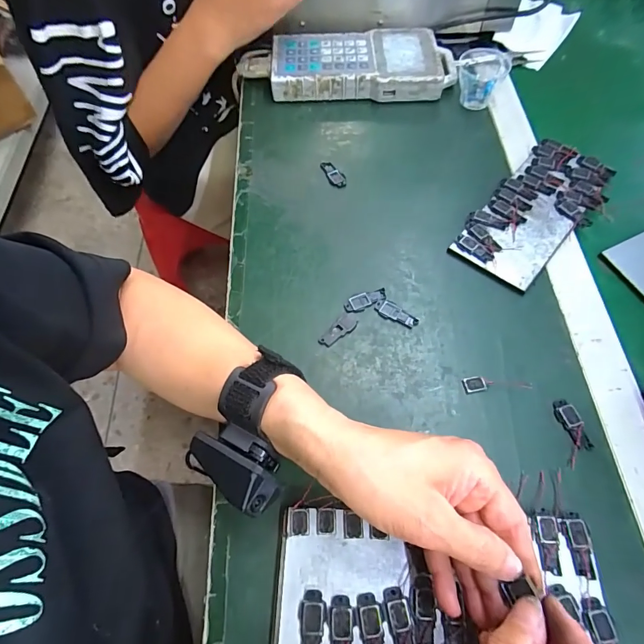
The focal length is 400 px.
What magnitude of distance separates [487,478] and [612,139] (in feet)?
2.07

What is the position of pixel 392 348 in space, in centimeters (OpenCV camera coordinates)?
(6.2, 2.3, 34.6)

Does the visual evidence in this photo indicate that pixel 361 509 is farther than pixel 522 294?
No

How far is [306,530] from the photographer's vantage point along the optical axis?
26.6 cm

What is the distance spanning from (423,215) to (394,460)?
277mm

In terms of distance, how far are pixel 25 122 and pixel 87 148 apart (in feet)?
3.15

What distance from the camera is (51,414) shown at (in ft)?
0.88

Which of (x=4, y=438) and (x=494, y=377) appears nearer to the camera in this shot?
(x=4, y=438)

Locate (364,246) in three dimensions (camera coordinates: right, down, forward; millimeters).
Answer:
(43, -75, 402)

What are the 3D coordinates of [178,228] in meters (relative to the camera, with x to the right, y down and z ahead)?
(-0.285, -0.185, 0.829)

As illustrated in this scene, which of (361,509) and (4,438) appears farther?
(4,438)

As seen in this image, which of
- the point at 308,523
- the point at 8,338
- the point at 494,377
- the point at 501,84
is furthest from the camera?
the point at 501,84

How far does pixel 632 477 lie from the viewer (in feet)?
0.94

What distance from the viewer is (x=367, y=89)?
48.9 centimetres

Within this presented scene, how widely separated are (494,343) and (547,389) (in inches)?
2.18

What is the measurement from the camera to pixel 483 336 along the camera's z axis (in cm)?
34.7

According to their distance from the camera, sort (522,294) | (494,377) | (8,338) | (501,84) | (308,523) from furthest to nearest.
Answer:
(501,84)
(522,294)
(494,377)
(308,523)
(8,338)

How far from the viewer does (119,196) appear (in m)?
0.59

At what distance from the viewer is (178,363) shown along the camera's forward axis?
28.3 centimetres

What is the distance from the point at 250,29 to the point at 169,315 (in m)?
0.36

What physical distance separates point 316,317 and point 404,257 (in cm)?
10.7

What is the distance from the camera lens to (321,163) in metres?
0.46

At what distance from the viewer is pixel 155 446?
1040mm
